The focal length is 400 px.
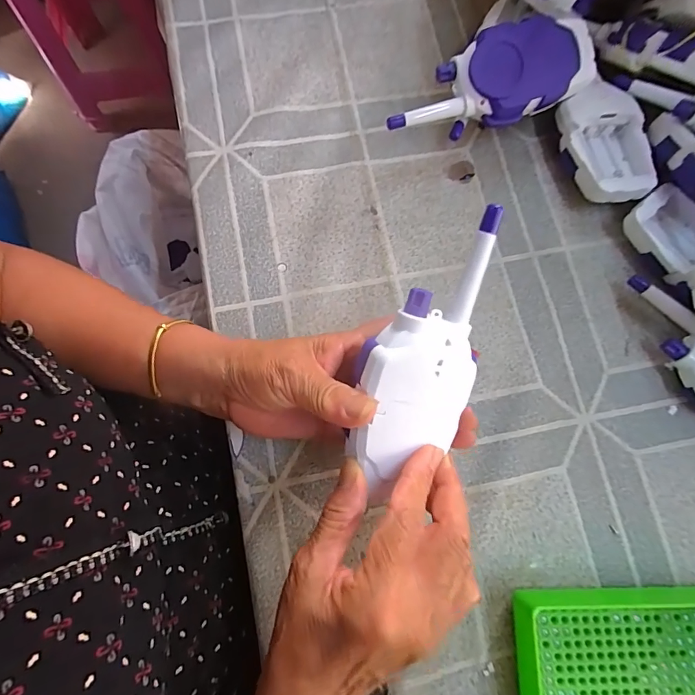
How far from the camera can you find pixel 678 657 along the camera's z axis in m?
0.26

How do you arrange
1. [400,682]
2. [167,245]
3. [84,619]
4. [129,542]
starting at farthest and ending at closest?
[167,245] > [400,682] > [129,542] > [84,619]

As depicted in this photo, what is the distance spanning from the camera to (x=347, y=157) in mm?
337

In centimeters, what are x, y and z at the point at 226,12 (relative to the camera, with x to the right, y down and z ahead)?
(-10.8, -29.8, 35.7)

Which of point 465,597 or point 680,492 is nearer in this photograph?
point 465,597

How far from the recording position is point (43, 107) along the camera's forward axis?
1.10 m

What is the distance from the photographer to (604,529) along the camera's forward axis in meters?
0.28

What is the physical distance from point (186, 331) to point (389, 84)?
274 mm

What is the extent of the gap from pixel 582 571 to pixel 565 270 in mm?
218

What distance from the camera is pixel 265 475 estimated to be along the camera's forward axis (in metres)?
0.28

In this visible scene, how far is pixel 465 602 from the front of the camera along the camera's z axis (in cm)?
20.7

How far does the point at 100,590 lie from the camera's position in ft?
0.61

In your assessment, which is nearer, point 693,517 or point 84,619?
point 84,619

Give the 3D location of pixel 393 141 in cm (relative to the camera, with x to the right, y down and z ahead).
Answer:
(3.9, -17.5, 34.1)

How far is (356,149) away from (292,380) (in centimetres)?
22.4

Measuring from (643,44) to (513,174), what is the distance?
126 mm

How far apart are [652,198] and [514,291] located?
12.1 cm

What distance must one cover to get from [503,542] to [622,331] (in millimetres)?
183

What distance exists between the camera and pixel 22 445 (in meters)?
0.18

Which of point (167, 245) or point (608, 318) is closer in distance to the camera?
point (608, 318)

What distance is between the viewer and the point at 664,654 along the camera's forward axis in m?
0.26

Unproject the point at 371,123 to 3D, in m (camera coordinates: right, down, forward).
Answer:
(0.020, -0.192, 0.345)

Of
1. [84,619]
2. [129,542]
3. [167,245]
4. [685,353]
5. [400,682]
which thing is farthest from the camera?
[167,245]
